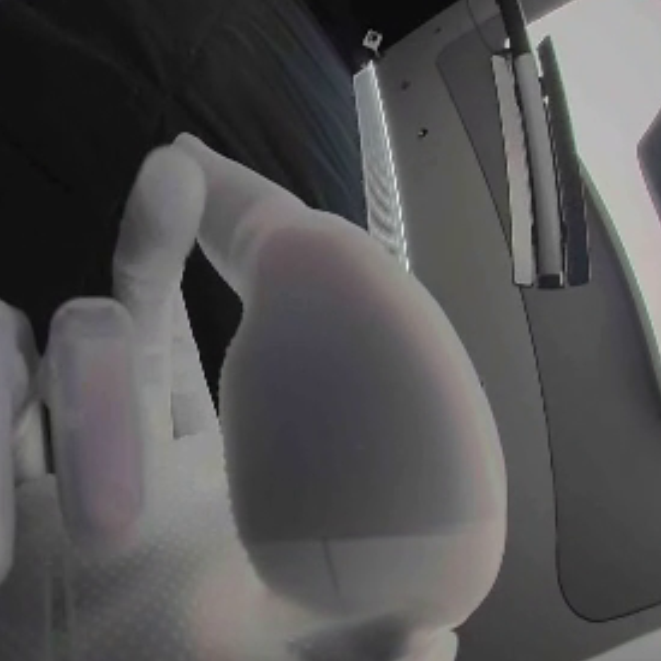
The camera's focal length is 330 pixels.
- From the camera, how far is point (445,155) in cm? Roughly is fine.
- 185 cm
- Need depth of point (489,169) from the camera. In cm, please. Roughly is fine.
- 168 cm
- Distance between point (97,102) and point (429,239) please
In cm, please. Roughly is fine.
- 161 cm
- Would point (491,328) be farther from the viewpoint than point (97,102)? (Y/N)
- Y
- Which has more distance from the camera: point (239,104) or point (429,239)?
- point (429,239)
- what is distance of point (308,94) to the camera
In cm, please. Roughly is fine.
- 155 cm
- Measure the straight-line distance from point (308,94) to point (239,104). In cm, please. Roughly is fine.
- 69 cm
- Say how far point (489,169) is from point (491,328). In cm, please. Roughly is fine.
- 73 cm
